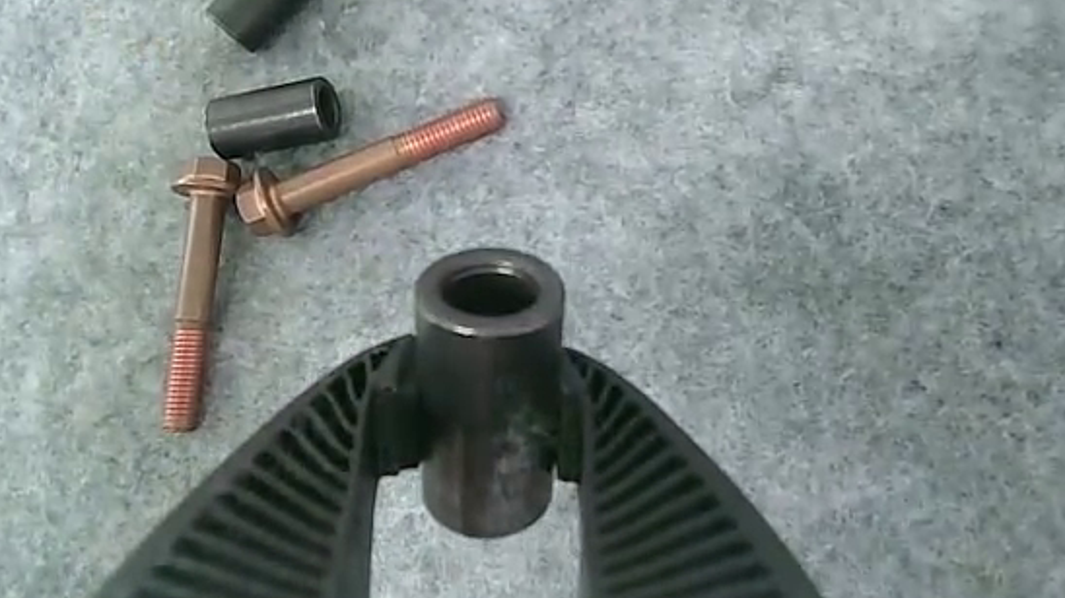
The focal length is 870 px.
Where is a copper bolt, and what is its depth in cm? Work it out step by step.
Pixel: (273, 204)
Endpoints: (240, 211), (496, 131)
Size in pixels = sqrt((496 - 240)**2 + (211 - 131)**2) = 268 px
Physical size ~ 7.2 cm
Distance from the camera = focal length * physical size / size in pixels = 870 * 7.2 / 268 = 23.4 cm
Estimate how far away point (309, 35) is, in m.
0.266
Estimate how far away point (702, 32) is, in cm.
23.7
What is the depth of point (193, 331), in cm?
23.8
